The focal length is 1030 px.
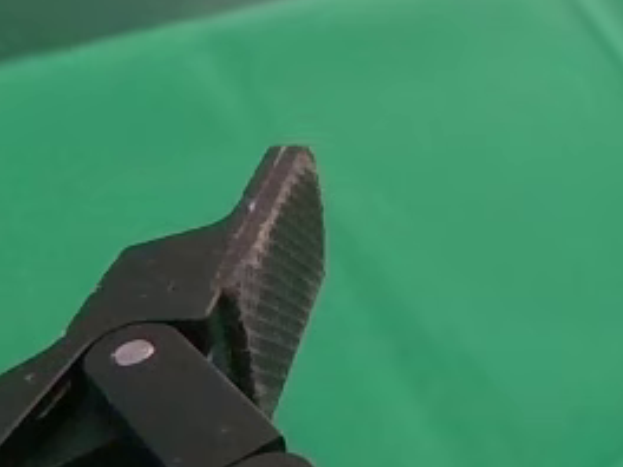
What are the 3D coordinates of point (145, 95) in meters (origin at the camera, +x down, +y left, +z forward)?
(-0.076, 0.086, 0.593)

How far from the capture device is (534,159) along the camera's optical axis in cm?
64.5

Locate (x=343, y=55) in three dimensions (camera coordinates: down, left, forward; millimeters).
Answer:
(-109, -20, 641)

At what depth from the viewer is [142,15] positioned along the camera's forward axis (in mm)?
625

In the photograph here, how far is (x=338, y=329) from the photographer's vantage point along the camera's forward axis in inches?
22.29

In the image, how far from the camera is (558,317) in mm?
600

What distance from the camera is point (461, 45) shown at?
2.198 ft

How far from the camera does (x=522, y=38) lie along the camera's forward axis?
2.258 feet

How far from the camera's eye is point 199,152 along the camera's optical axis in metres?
0.59

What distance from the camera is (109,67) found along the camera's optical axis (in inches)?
23.45

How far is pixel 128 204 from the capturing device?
56.3 centimetres

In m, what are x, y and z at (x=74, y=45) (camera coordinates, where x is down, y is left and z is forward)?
(-0.104, 0.124, 0.601)
